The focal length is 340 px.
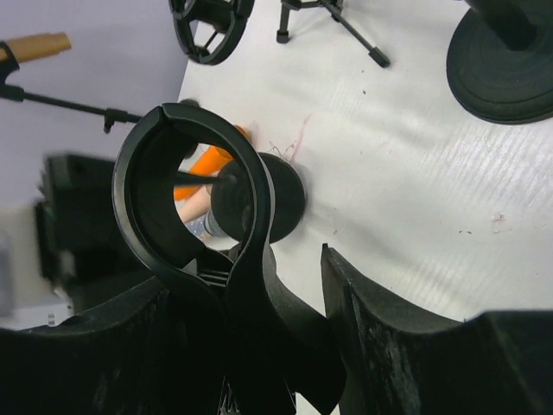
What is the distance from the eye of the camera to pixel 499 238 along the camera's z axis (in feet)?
0.83

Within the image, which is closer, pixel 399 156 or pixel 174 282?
pixel 174 282

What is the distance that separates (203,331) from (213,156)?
16.41 inches

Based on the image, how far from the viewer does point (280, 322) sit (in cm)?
9.5

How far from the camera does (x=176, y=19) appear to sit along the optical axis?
24.4cm

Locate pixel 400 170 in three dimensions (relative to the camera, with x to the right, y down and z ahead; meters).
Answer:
(0.114, -0.036, 0.317)

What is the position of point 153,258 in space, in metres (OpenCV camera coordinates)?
(-0.035, 0.013, 0.093)

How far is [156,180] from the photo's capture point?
0.10m

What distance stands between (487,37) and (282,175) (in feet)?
0.75

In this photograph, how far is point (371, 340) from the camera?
0.07 m

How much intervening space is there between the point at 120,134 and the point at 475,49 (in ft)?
2.23

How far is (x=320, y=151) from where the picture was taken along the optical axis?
39.4 centimetres

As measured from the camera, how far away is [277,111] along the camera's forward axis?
457mm

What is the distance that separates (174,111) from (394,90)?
0.922 feet

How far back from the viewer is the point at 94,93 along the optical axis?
0.66 meters

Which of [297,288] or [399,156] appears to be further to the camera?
[297,288]

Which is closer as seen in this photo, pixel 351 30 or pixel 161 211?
pixel 161 211

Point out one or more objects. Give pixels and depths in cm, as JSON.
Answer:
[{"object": "clip", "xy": [257, 203], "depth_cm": 9.3}]
